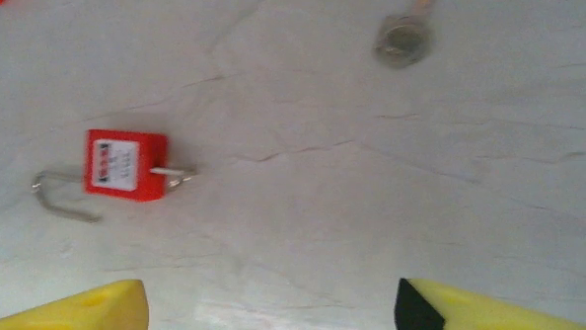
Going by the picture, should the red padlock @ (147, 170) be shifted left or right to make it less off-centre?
right
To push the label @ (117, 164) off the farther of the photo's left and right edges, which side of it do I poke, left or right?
left
